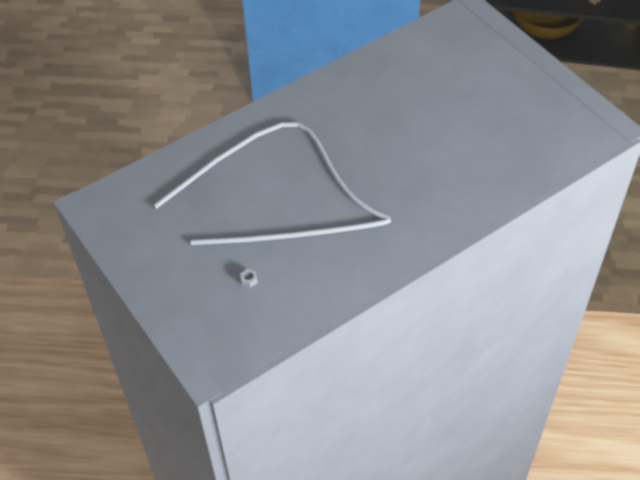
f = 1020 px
pixel (507, 469) vs pixel (562, 28) nearer camera = Pixel (507, 469)
front-most of pixel (546, 431), pixel (367, 297) = Pixel (367, 297)
lens-to-pixel (58, 318) distance = 1.37m
pixel (610, 119) range from camera = 0.71m
pixel (91, 48) observed depth = 2.70m
